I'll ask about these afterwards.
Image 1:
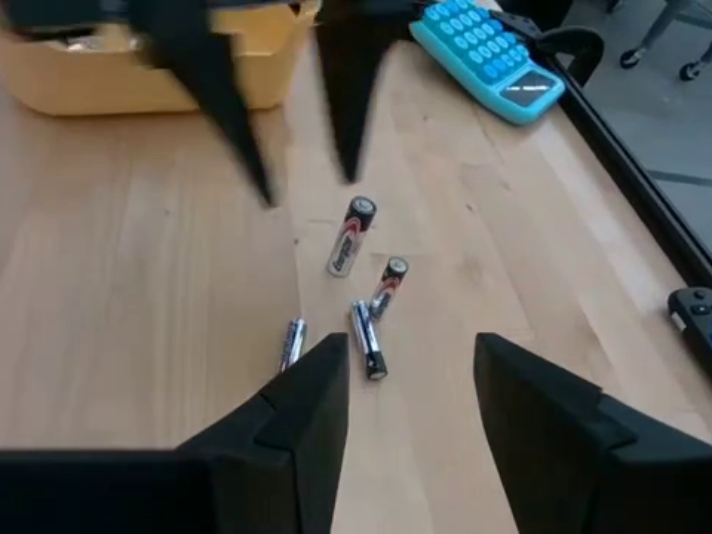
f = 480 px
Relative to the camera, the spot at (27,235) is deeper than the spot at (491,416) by 149 mm.
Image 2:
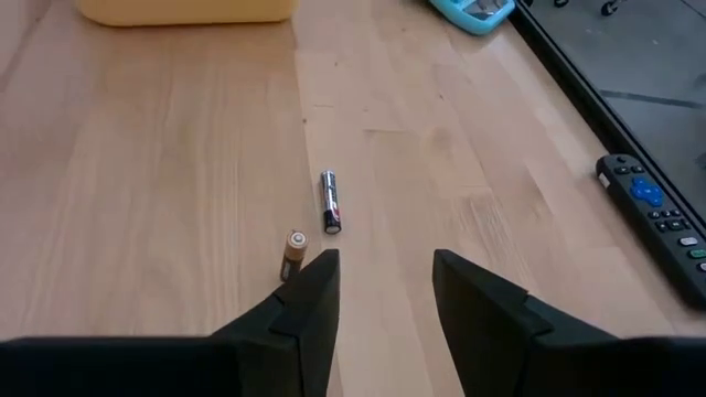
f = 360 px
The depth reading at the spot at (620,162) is 308 mm.
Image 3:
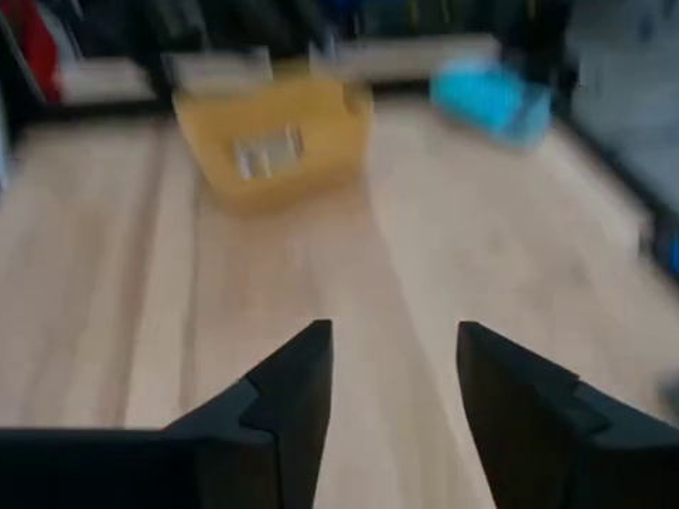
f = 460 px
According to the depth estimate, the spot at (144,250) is 431 mm from the camera.
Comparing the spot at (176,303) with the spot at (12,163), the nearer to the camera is the spot at (176,303).
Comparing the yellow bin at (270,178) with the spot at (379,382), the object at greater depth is the yellow bin at (270,178).
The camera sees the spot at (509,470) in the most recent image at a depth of 78 mm.
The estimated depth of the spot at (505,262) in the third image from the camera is 417 mm.
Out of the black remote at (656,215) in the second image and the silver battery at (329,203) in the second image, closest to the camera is the silver battery.
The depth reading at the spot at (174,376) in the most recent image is 347 mm.
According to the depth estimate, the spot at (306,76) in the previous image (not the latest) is 301 mm from the camera.
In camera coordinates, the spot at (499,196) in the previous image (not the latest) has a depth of 273 mm.
